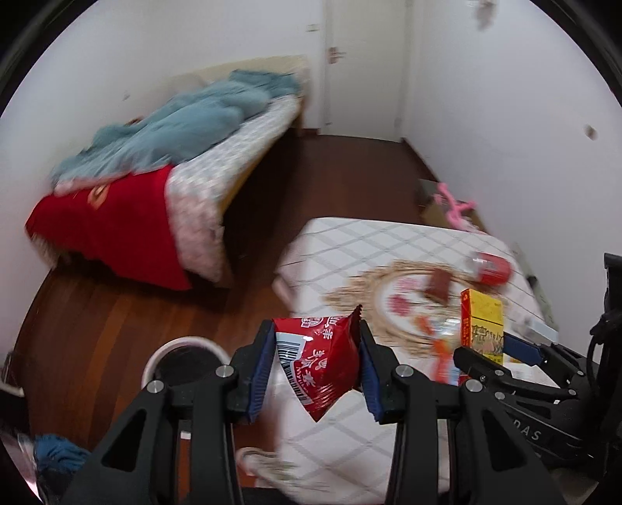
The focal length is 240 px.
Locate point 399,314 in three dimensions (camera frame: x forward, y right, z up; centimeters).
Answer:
(38.6, 15.0, -8.8)

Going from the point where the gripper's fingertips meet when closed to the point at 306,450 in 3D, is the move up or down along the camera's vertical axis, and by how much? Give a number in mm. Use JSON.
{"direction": "down", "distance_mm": 208}

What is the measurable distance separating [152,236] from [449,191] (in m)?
1.711

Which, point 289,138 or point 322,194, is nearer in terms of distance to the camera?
point 322,194

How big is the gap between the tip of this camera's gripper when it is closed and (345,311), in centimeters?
27.0

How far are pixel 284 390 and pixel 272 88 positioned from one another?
2.371 meters

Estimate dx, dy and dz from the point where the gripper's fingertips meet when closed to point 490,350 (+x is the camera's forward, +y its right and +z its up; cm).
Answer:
(1.9, 15.1, -3.9)

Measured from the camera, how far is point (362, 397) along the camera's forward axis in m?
0.291

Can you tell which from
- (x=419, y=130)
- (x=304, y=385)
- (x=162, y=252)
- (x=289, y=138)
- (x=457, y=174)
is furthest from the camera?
(x=289, y=138)

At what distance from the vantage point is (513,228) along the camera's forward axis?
0.773 meters

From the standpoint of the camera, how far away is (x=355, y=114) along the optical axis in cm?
216.4

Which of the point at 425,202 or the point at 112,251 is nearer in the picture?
the point at 112,251

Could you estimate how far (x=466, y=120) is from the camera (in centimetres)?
105.1

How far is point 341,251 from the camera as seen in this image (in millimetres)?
487

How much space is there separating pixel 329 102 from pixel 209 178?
6.904ft

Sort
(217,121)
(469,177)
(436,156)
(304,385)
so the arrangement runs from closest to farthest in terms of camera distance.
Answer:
1. (304,385)
2. (217,121)
3. (469,177)
4. (436,156)

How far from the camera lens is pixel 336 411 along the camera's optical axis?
0.915ft

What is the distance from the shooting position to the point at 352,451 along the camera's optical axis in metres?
0.237

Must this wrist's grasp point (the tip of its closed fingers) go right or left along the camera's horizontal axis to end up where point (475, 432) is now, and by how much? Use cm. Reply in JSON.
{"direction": "right", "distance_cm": 4.8}

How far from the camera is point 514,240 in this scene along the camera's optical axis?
767 millimetres

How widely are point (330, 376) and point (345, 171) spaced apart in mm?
1793

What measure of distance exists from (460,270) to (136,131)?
1.865m

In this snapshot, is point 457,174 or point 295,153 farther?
point 295,153

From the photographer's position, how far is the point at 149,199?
2.000ft

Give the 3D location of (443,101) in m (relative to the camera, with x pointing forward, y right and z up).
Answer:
(1.281, 0.991, 1.221)

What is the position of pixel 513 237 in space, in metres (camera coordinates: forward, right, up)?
(0.770, 0.893, 0.114)

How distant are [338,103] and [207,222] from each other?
2.219 m
